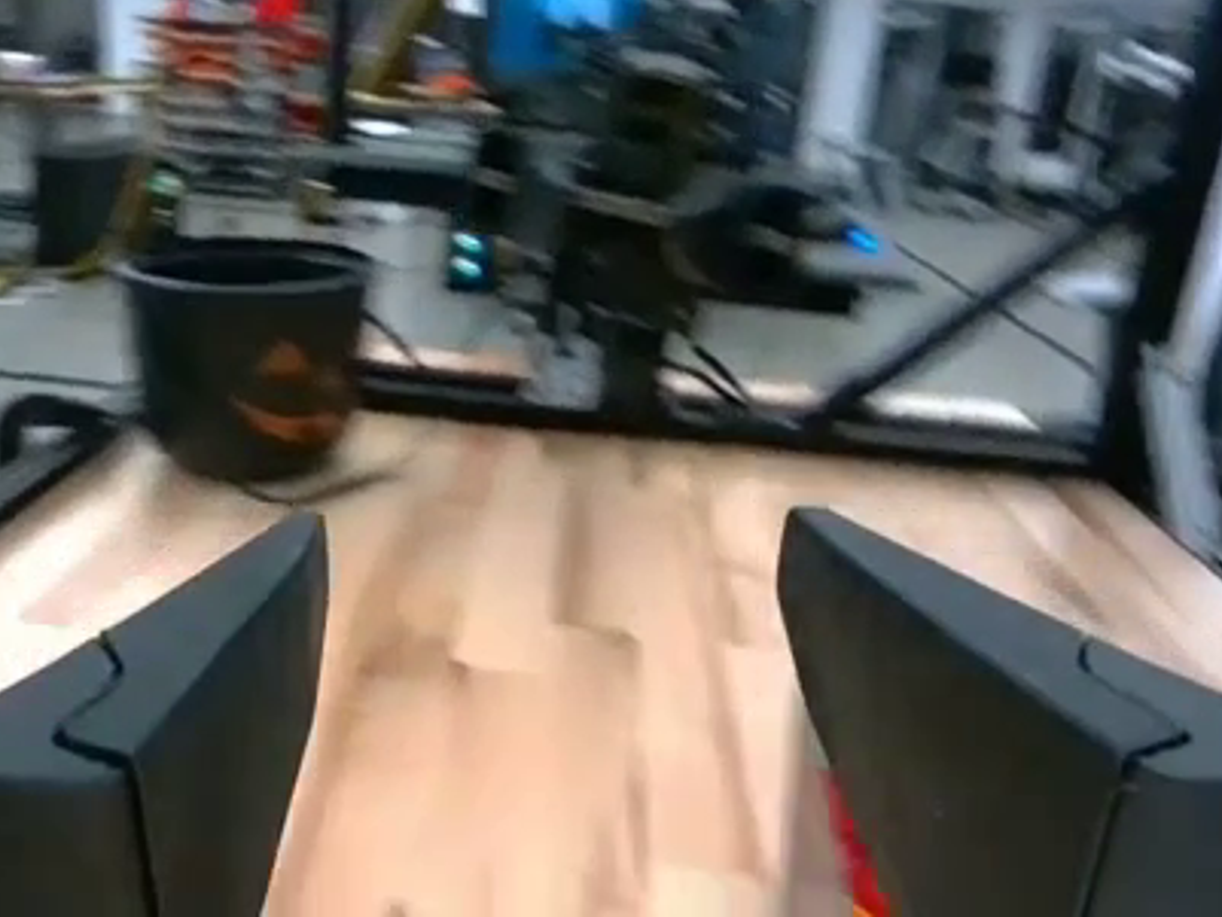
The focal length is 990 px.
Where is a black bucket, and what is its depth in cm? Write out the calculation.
Position in the image: (242, 306)
Endpoints: (135, 359), (351, 359)
Span in pixels = 351 - 135 = 216 px
True span: about 13.5 cm
Depth = focal length * true span / span in pixels = 990 * 13.5 / 216 = 61.9 cm
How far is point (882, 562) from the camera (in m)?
0.09
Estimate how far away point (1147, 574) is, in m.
0.59
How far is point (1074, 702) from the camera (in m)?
0.06
